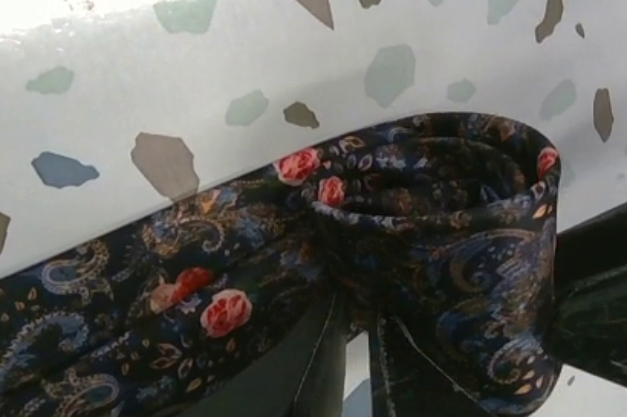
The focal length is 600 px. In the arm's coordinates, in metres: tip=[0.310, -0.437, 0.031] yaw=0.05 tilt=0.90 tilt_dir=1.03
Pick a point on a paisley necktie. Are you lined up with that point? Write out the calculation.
Paisley necktie: pixel (462, 261)
Going straight down, the gripper lands at: (356, 307)
Offset right in the picture: about -0.002 m
Offset up in the picture: about 0.020 m
Picture right, in the arm's axes = (cos(yaw), sin(yaw)) = (cos(0.05), sin(0.05)) = (0.999, 0.050)
Picture up, in the arm's axes = (-sin(yaw), cos(yaw)) = (-0.050, 0.999)
Move = offset right * picture right + offset up * picture up = -0.002 * (0.999, 0.050) + 0.020 * (-0.050, 0.999) = (-0.003, 0.020) m
Target = tip + move = (0.310, -0.437) + (-0.003, 0.020) = (0.307, -0.417) m
Length of the move = sqrt((-0.003)^2 + 0.020^2) = 0.02022 m
Lined up (within 0.02 m)? 0.02022 >= 0.02, so no
